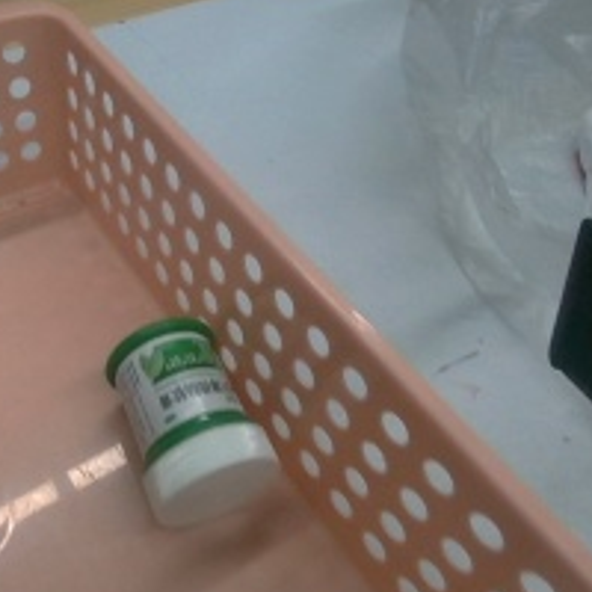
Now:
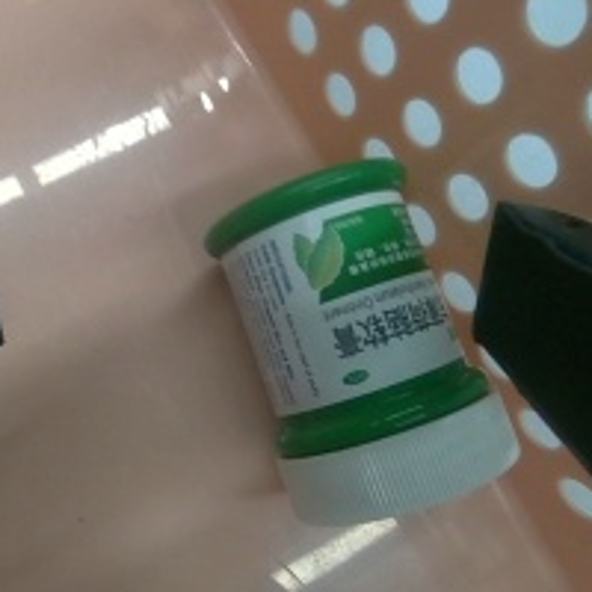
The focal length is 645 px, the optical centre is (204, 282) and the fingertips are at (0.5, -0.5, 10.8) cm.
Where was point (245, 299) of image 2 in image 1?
[123, 399]
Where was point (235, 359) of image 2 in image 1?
[133, 453]
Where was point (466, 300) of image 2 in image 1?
[258, 396]
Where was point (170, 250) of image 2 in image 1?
[95, 395]
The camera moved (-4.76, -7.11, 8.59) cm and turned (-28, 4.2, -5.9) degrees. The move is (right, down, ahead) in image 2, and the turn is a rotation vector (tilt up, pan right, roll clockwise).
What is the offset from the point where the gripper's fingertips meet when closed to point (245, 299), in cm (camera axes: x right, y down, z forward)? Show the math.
In image 1: (123, 399)
Lens distortion: small
Corrected for the turn = (123, 399) rotated by (28, -4.2, 5.9) degrees = (75, 63)
Parallax in y = 63 - 299 = -236 px
Pixels from centre = 63 - 282 = -219 px
Depth = (focal length · move down - pixels from centre · move ahead) / parallax = (645 · (-7.11) - (-219) · 8.59) / (-236) = (-4585.95 - (-1881.21)) / (-236) = -2704.74 / (-236) = 11.5 cm
Right of the camera = (x - centre x) · depth / focal length = (245 - 204) · 11.5 / 645 = 0.7 cm
Down from the camera = (y - centre y) · depth / focal length = (299 - 282) · 11.5 / 645 = 0.3 cm
From the fingertips = (right, down, depth) - fingertips = (0.7, 0.3, 11.5) - (0.5, -0.5, 10.8) = (0.2, 0.8, 0.7) cm
Between the fingers? yes
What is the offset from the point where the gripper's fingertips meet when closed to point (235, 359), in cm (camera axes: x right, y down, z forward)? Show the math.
In image 1: (133, 453)
Lens distortion: small
Corrected for the turn = (133, 453) rotated by (28, -4.2, 5.9) degrees = (83, 121)
Parallax in y = 121 - 359 = -238 px
Pixels from centre = 121 - 282 = -161 px
Depth = (focal length · move down - pixels from centre · move ahead) / parallax = (645 · (-7.11) - (-161) · 8.59) / (-238) = (-4585.95 - (-1382.99)) / (-238) = -3202.96 / (-238) = 13.5 cm
Right of the camera = (x - centre x) · depth / focal length = (235 - 204) · 13.5 / 645 = 0.6 cm
Down from the camera = (y - centre y) · depth / focal length = (359 - 282) · 13.5 / 645 = 1.6 cm
From the fingertips = (right, down, depth) - fingertips = (0.6, 1.6, 13.5) - (0.5, -0.5, 10.8) = (0.1, 2.1, 2.7) cm
Between the fingers? no
